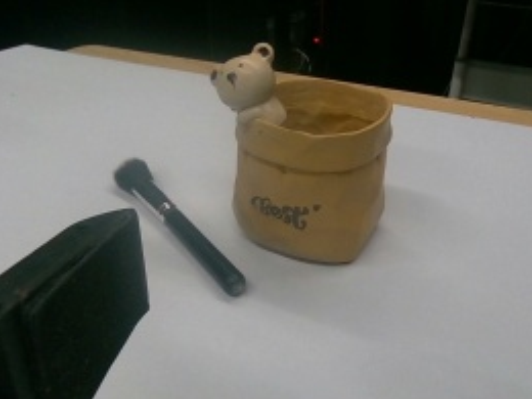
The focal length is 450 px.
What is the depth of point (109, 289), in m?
0.075
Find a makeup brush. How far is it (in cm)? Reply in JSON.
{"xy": [131, 176], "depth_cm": 28.9}
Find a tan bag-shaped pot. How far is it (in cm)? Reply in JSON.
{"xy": [309, 160], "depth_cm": 20.0}
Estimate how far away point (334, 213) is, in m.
0.216
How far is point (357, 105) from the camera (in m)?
0.245
